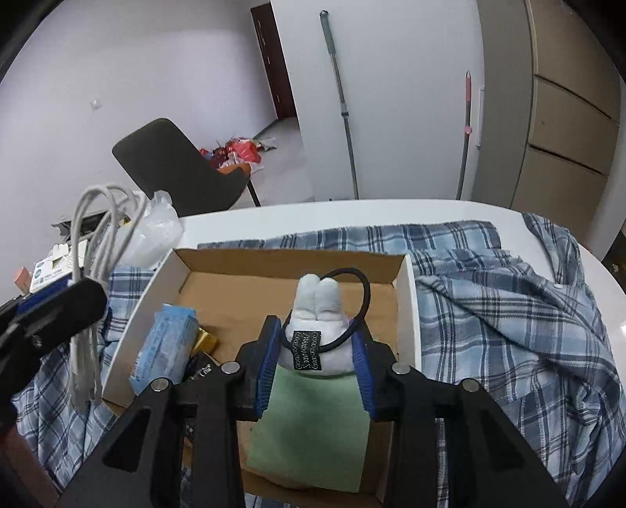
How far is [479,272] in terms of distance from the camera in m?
0.19

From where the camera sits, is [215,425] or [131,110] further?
[131,110]

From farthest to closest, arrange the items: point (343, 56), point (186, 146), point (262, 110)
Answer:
point (262, 110) → point (343, 56) → point (186, 146)

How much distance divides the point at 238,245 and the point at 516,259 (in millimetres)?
329

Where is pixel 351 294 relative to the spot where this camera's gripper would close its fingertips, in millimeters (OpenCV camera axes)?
(34, -7, 78)

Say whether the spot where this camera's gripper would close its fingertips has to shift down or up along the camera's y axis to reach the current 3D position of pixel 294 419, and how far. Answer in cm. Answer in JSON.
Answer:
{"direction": "down", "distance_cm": 5.3}

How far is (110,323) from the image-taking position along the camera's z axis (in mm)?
202

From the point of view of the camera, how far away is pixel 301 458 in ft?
0.33

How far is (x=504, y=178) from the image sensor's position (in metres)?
0.69

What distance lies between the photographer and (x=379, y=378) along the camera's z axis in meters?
0.07

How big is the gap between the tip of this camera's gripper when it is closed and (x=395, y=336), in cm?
8.3

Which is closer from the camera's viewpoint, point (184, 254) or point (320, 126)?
point (184, 254)

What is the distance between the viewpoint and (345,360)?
110 millimetres

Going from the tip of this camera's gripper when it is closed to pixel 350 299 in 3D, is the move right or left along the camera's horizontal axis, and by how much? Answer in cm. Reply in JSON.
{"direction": "right", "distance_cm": 3.2}

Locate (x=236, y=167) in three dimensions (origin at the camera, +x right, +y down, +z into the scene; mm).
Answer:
(-366, -456, 1074)

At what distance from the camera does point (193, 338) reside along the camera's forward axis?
6.77 inches

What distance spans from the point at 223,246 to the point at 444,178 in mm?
1236

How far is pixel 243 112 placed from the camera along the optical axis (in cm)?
263.7

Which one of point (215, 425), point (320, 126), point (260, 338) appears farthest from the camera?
point (320, 126)

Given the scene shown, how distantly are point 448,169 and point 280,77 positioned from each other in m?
3.28

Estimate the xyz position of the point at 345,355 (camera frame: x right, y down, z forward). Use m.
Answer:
(0.016, 0.045, 0.109)

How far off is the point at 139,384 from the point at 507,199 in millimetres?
1118

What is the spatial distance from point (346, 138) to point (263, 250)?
3.605 feet

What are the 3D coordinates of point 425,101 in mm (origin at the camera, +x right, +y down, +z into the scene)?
(529, -740, 843)

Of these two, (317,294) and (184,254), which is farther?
(184,254)

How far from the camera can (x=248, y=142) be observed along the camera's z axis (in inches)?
82.71

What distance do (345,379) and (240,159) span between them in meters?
2.08
